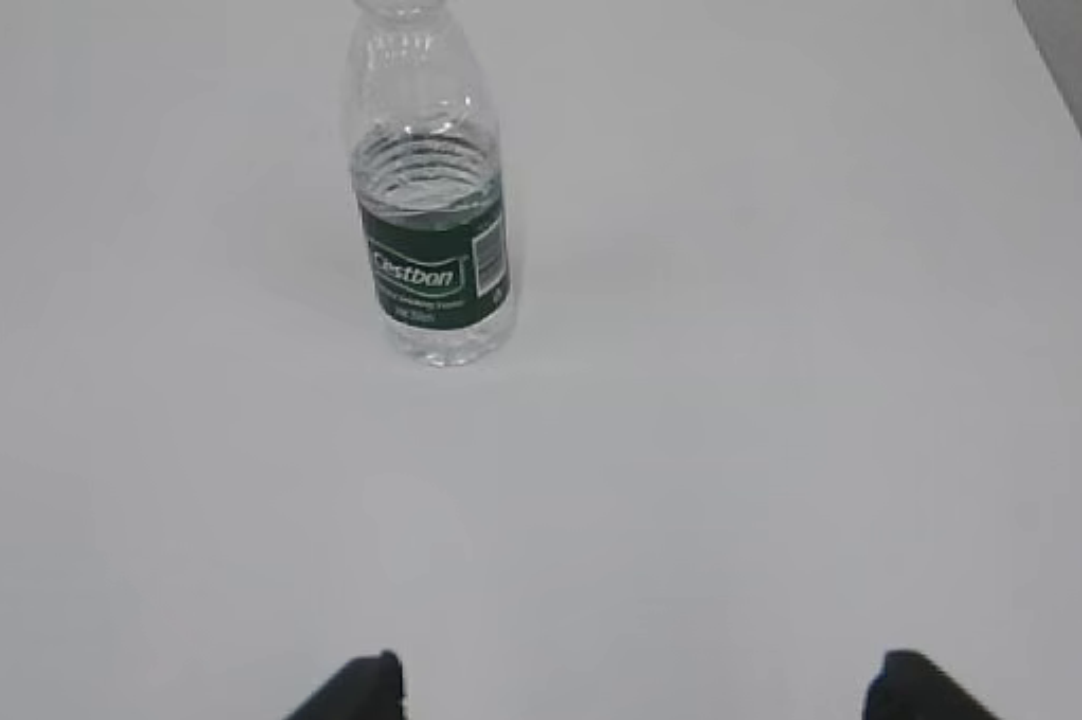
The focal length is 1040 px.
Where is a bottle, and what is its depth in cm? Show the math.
Position in the image: (418, 115)
Edge pixels: (355, 188), (500, 174)
Span in pixels = √((500 − 355)² + (188 − 174)²) = 146 px
True span ≈ 5.5 cm
Distance = focal length × true span ÷ span in pixels = 1040 × 5.5 ÷ 146 = 39.2 cm
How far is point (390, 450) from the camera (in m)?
0.430
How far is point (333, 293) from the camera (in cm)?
48.7
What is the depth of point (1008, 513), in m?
0.421
